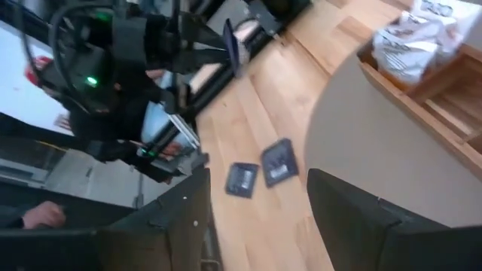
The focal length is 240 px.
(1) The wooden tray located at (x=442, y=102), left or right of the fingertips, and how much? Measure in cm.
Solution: 22.5 centimetres to the right
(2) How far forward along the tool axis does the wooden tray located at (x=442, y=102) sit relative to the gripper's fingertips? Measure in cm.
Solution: Around 18.1 centimetres
